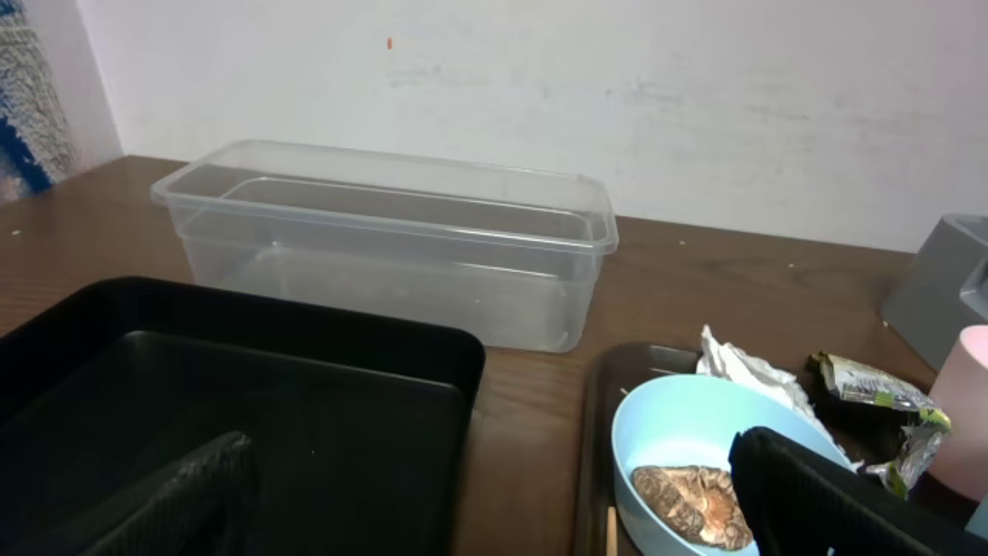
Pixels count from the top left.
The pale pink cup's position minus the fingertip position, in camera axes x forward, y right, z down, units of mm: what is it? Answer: 181, 258, 30
